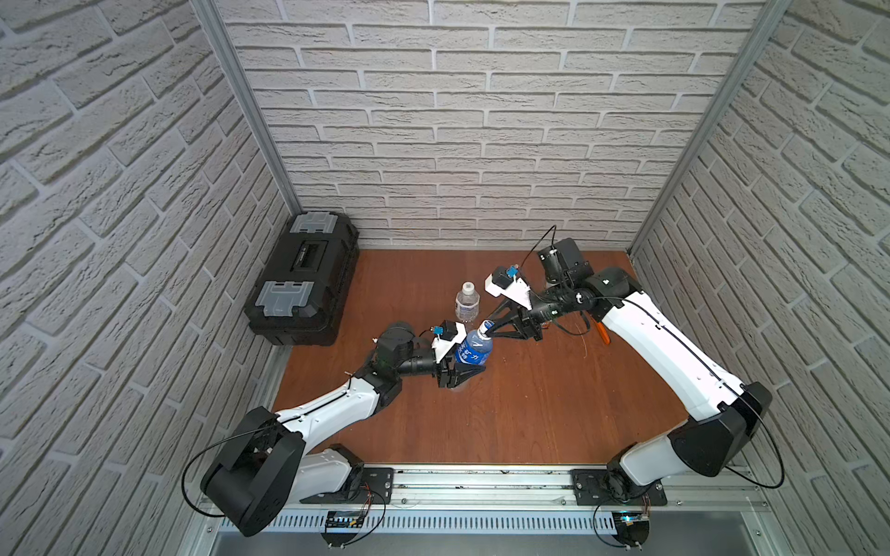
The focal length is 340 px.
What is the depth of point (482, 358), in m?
0.699
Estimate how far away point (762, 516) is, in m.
0.733
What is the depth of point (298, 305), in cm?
84.8
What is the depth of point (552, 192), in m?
1.095
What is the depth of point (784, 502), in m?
0.701
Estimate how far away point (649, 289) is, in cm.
118.5
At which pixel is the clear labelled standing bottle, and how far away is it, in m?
(467, 304), 0.871 m
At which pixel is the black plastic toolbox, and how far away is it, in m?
(300, 296), 0.870 m
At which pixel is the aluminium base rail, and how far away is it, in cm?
(449, 498), 76.1 cm
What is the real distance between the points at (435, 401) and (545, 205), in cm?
71.6
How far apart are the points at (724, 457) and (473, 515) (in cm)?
51.5
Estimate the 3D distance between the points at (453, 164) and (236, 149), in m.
0.568
